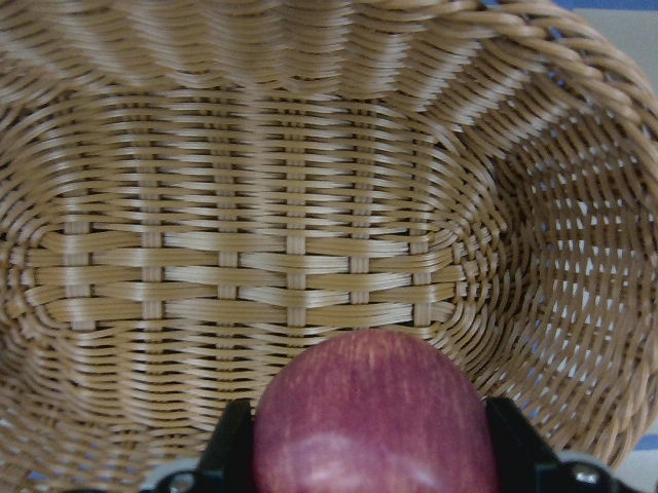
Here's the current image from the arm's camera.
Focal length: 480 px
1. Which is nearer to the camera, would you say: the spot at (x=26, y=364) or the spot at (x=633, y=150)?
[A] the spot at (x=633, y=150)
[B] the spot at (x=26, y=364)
A
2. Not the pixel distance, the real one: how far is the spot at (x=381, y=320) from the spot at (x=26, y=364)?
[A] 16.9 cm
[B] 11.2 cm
A
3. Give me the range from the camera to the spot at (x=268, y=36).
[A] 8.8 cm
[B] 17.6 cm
B
